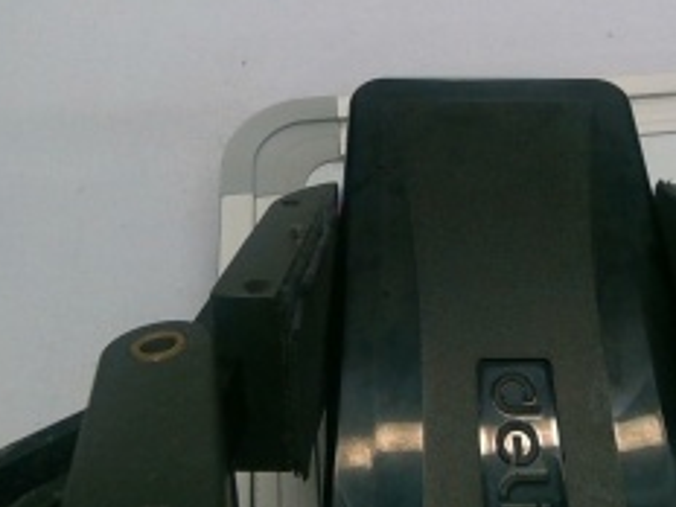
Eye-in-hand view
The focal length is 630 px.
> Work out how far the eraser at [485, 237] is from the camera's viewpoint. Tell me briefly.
8.5 centimetres or so.
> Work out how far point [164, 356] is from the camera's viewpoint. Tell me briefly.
6.9 centimetres or so.
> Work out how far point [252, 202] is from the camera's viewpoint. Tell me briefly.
13.1 centimetres or so.
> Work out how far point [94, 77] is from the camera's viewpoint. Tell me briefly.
17.1 centimetres or so.
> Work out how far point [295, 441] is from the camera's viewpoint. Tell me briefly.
7.5 centimetres or so.
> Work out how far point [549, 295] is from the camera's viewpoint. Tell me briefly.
8.0 centimetres or so.
